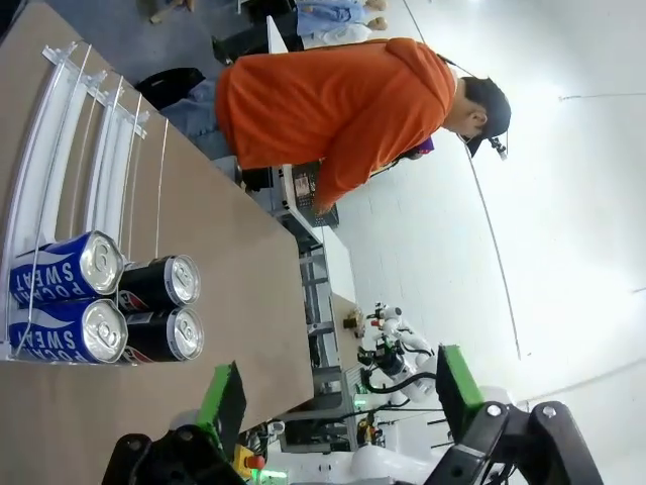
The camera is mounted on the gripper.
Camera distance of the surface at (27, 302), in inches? 10.6 inches
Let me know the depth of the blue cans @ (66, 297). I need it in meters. 0.258 meters
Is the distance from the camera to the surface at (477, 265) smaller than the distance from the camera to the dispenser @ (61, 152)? no
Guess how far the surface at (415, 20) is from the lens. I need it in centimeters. 492.2 centimeters
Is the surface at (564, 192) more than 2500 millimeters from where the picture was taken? yes
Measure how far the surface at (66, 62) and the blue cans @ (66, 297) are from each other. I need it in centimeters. 33.9 centimeters
